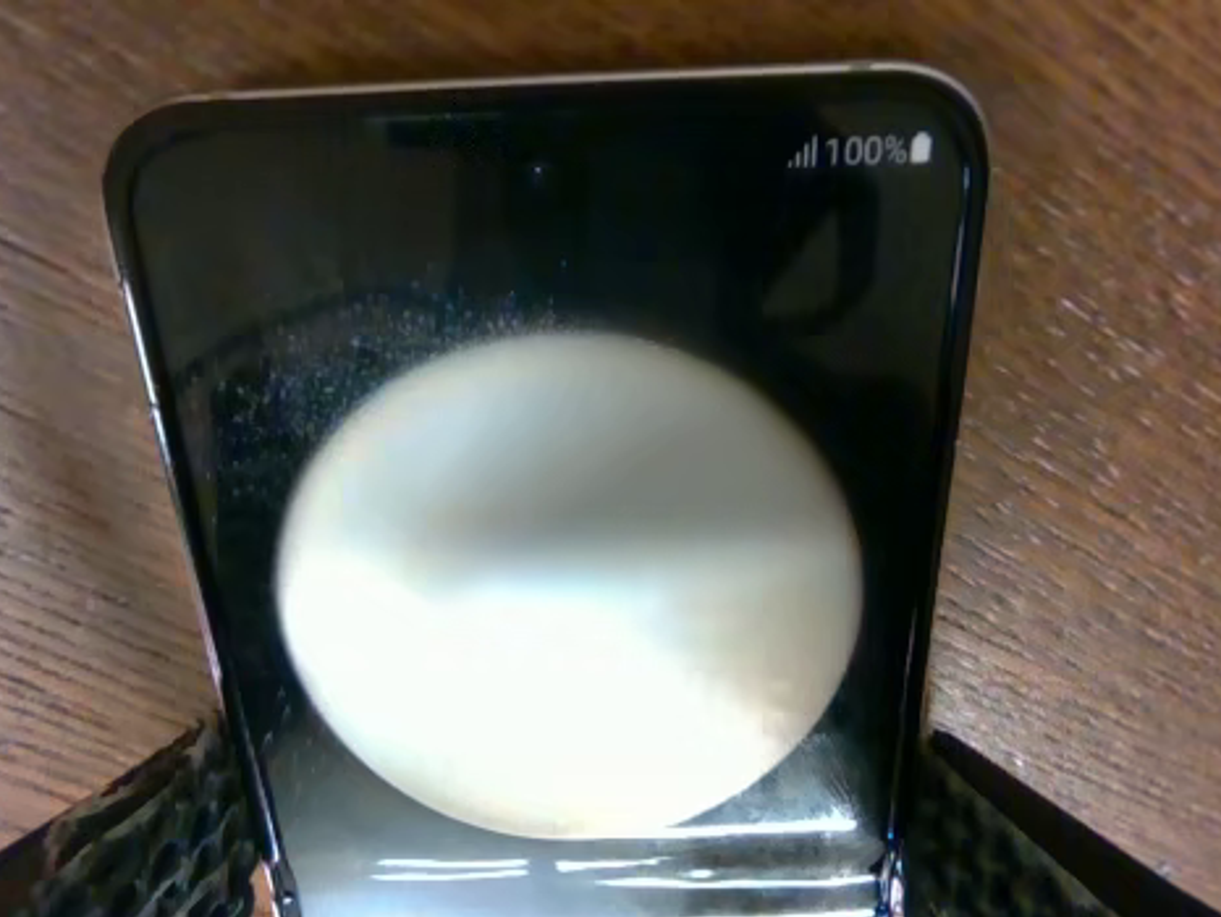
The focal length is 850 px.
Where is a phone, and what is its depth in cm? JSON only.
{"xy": [719, 213], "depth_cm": 6.7}
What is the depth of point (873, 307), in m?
0.07
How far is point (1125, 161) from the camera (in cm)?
7.9
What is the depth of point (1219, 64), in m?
0.08
